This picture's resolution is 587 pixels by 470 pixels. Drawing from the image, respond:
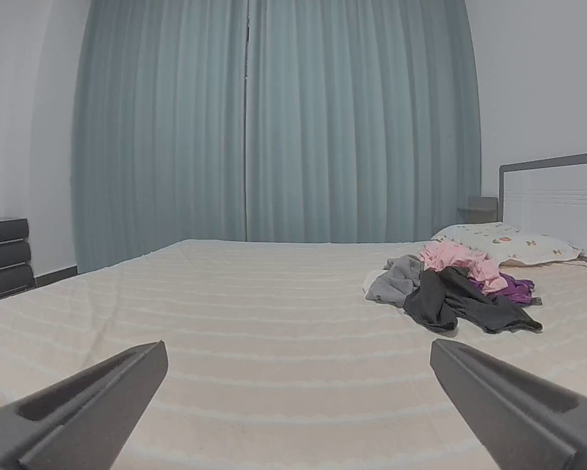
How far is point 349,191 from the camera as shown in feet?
6.29

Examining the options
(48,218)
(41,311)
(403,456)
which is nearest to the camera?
(403,456)

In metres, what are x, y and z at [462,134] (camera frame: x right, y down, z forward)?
(1.206, -0.698, 1.793)

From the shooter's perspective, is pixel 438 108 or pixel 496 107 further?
pixel 438 108

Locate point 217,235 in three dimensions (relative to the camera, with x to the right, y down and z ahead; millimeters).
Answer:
(-549, 6, 2052)

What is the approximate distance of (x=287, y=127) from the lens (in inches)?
74.55

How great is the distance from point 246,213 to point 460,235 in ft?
4.48

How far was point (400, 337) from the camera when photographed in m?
0.55

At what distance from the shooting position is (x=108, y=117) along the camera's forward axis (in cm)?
202.5

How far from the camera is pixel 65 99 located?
193.0cm

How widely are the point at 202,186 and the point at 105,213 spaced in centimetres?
93.1

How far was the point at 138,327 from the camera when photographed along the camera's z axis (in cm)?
58.4

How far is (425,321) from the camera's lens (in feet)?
1.94

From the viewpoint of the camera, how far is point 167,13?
1850 millimetres

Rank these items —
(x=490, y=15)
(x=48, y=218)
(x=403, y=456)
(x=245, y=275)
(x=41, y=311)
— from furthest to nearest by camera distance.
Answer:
(x=48, y=218) → (x=490, y=15) → (x=245, y=275) → (x=41, y=311) → (x=403, y=456)

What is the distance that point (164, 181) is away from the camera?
80.36 inches

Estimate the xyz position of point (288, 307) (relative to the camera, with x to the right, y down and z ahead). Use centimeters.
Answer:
(-1.3, 18.4, 72.6)

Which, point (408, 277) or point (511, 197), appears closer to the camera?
point (408, 277)

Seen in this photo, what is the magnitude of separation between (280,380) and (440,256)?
57.8cm

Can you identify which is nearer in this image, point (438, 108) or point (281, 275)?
point (281, 275)

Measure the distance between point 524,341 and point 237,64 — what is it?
7.180ft

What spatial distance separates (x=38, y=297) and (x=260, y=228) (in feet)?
4.79

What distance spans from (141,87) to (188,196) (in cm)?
99.5
